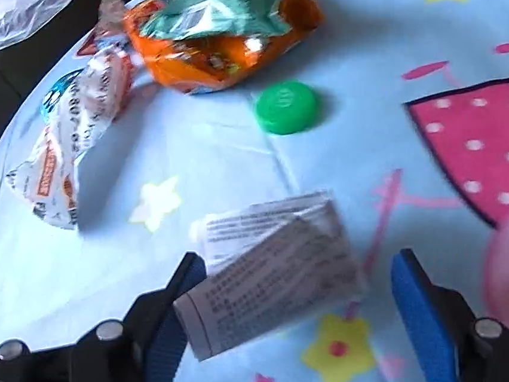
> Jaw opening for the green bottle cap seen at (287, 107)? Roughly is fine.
I'd estimate 4 cm.
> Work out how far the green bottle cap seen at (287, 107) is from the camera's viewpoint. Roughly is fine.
21 cm.
